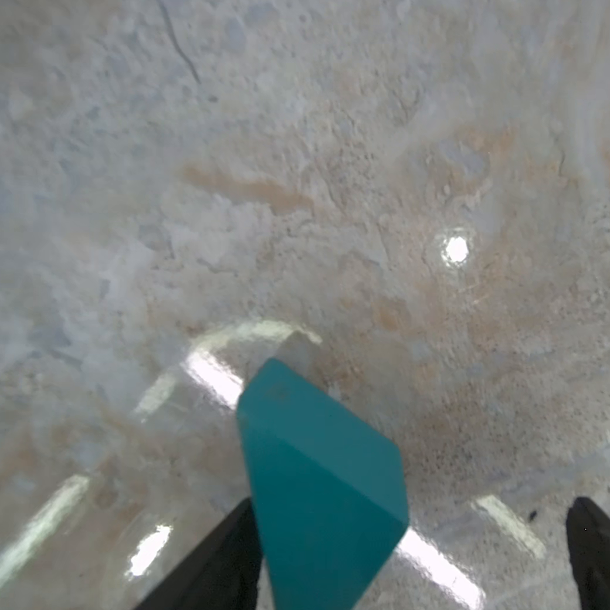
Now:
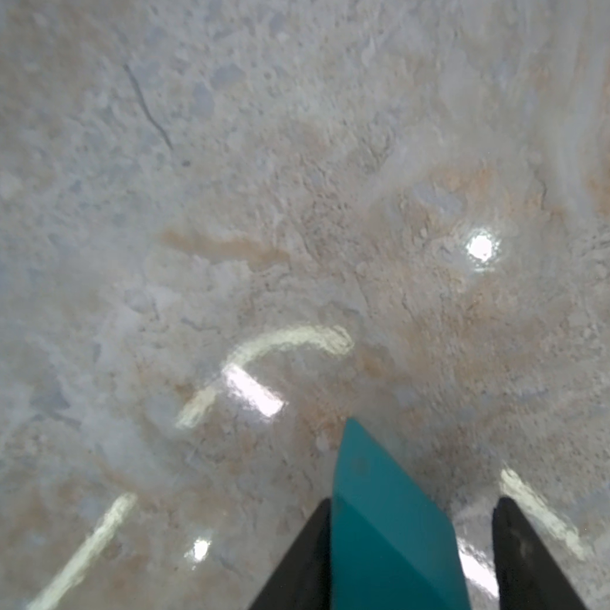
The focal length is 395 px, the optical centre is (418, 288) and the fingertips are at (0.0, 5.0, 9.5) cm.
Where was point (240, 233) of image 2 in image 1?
[264, 175]
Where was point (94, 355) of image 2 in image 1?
[102, 292]
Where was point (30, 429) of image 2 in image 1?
[26, 366]
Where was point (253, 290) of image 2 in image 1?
[273, 234]
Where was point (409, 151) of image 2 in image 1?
[437, 108]
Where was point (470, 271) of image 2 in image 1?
[488, 231]
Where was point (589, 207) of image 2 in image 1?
[602, 178]
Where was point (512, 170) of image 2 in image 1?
[534, 135]
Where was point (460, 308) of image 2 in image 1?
[477, 266]
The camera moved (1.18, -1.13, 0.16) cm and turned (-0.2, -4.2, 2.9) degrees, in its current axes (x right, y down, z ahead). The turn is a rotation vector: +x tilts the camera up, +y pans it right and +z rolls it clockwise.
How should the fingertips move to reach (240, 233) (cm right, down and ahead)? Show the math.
Same point in image 1: (264, 175)
Lens distortion: small
Corrected for the turn = (264, 175) rotated by (0.2, 4.2, -2.9) degrees = (291, 183)
Disparity in x = 291 - 240 = 51 px
Pixels from centre = 291 - 418 = -127 px
Depth = (focal length × move right - pixels from centre × move ahead) / disparity = (395 × 1.18 - (-127) × 0.16) / 51 = (466.1 - (-20.32)) / 51 = 486.42 / 51 = 9.5 cm
Right of the camera = (x - centre x) × depth / focal length = (240 - 418) × 9.5 / 395 = -4.3 cm
Down from the camera = (y - centre y) × depth / focal length = (233 - 288) × 9.5 / 395 = -1.3 cm
Offset = (right, down, depth) - fingertips = (-4.3, -1.3, 9.5) - (0.0, 5.0, 9.5) = (-4.3, -6.3, 0.0) cm
Between the fingers? no
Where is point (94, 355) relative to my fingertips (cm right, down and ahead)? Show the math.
Same point in image 1: (102, 292)
Lens distortion: small
Corrected for the turn = (102, 292) rotated by (0.2, 4.2, -2.9) degrees = (147, 305)
Disparity in x = 147 - 94 = 53 px
Pixels from centre = 147 - 418 = -271 px
Depth = (focal length × move right - pixels from centre × move ahead) / disparity = (395 × 1.18 - (-271) × 0.16) / 53 = (466.1 - (-43.36)) / 53 = 509.46 / 53 = 9.6 cm
Right of the camera = (x - centre x) × depth / focal length = (94 - 418) × 9.6 / 395 = -7.9 cm
Down from the camera = (y - centre y) × depth / focal length = (355 - 288) × 9.6 / 395 = 1.6 cm
Offset = (right, down, depth) - fingertips = (-7.9, 1.6, 9.6) - (0.0, 5.0, 9.5) = (-7.9, -3.4, 0.1) cm
Between the fingers? no
